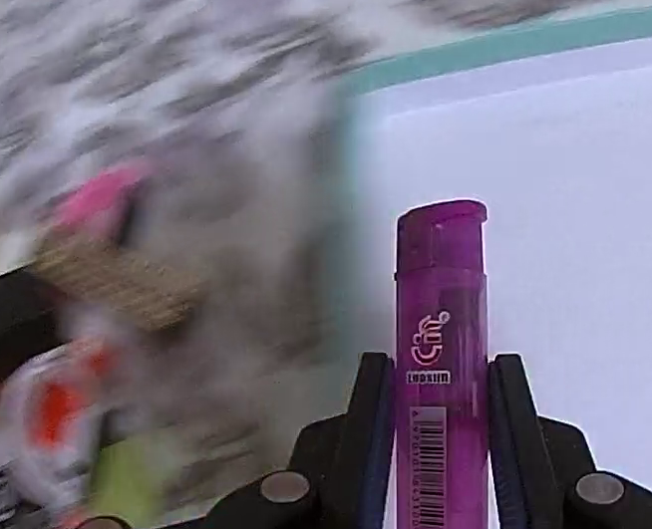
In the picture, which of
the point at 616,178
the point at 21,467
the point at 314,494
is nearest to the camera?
the point at 314,494

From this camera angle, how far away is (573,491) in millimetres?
75

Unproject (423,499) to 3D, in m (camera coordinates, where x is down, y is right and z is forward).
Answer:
(0.045, 0.017, 0.111)

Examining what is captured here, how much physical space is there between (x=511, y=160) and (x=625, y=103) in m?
0.051

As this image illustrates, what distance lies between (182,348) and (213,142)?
0.100 metres

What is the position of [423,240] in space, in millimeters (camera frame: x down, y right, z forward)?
(-5, 19, 121)

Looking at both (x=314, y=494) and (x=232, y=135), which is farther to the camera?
(x=232, y=135)

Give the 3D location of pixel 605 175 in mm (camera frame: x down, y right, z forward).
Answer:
(-31, 100, 203)

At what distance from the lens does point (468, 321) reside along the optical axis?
0.381 feet

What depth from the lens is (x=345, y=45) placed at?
28.1cm

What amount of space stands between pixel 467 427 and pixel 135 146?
0.846 ft

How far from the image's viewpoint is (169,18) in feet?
1.141

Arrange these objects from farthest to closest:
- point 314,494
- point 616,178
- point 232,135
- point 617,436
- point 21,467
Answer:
point 232,135
point 21,467
point 616,178
point 617,436
point 314,494

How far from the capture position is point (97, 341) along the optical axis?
256 millimetres

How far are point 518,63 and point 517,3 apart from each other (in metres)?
0.055

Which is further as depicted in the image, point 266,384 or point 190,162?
point 190,162

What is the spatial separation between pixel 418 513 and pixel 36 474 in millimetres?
187

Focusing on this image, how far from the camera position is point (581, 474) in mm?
80

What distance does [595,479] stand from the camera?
76 millimetres

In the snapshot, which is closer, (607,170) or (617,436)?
(617,436)

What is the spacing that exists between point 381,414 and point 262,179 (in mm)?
181

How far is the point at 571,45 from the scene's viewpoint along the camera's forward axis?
8.14 inches

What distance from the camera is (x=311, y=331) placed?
0.231 metres
